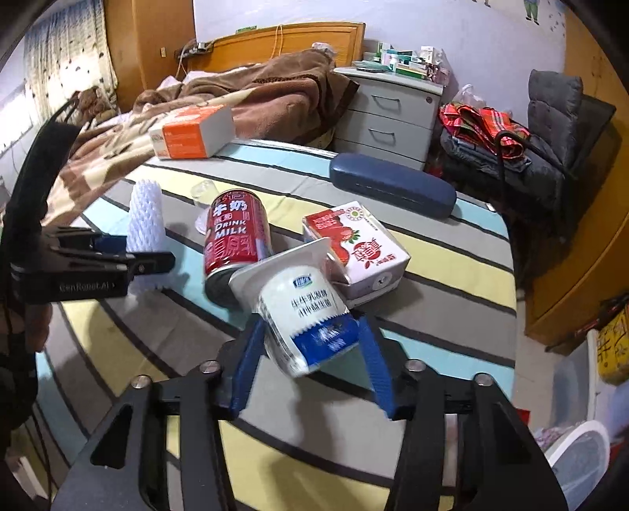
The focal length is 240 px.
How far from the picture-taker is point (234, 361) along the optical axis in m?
0.080

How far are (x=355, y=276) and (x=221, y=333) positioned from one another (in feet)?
0.324

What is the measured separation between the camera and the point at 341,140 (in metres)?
0.879

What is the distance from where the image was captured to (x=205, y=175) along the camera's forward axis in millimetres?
294

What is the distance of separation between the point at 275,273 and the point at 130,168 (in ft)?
1.741

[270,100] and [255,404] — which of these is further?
[270,100]

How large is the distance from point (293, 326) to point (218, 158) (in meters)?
0.313

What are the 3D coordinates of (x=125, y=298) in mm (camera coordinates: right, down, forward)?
(-164, 34, 171)

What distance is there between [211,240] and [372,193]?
174 mm

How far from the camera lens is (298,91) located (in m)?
0.652

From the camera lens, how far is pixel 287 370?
11.0 cm

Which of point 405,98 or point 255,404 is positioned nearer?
point 255,404

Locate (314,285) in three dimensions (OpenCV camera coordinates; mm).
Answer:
(3, 13, 123)

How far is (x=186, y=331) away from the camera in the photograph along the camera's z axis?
155 millimetres

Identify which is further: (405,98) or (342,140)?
(342,140)

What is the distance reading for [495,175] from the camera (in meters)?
0.479

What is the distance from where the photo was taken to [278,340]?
0.114 metres

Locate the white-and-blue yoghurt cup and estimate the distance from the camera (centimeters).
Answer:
[303,318], 11.3 centimeters
